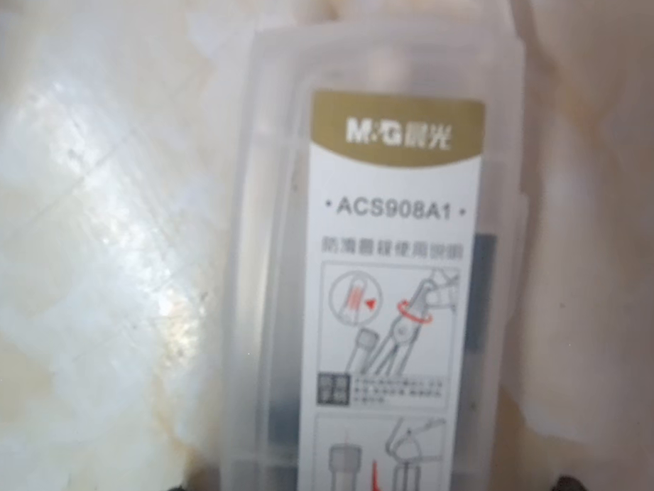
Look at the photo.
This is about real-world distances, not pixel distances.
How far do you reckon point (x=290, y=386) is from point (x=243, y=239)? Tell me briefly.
It's about 2.4 centimeters.
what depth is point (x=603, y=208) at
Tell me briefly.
Maybe 8.4 centimeters.
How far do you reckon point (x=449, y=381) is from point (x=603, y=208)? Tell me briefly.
Around 4.3 centimeters.
